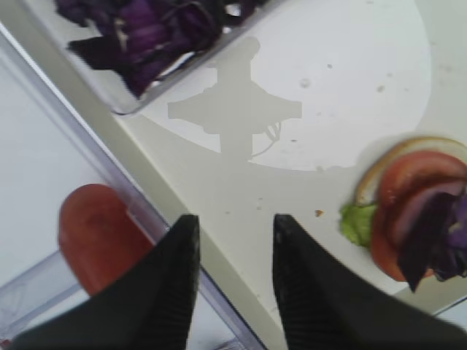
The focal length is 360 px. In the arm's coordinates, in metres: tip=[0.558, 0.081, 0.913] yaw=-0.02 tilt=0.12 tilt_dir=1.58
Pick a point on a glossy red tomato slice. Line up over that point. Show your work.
Glossy red tomato slice: pixel (101, 242)
Where the gripper would land: (234, 153)
Gap right in the picture: about -0.076 m
Gap up in the picture: about -0.040 m
Picture right, in the arm's axes = (cos(yaw), sin(yaw)) = (cos(-0.02), sin(-0.02)) = (1.000, -0.020)
Picture up, in the arm's axes = (-sin(yaw), cos(yaw)) = (0.020, 1.000)
Move = gap right * picture right + gap up * picture up = -0.076 * (1.000, -0.020) + (-0.040) * (0.020, 1.000) = (-0.077, -0.038) m
New position = tip + move = (0.558, 0.081) + (-0.077, -0.038) = (0.481, 0.043) m
Distance to move = sqrt((-0.077)^2 + (-0.038)^2) = 0.086 m
Lined up to begin with (within 0.02 m)? 0.086 >= 0.02, so no
